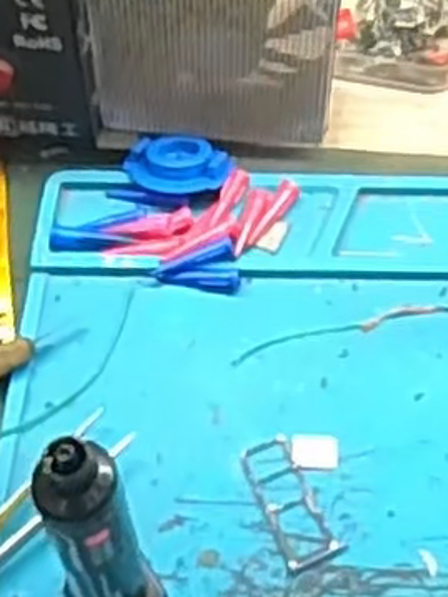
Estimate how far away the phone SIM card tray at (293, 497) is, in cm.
30.4
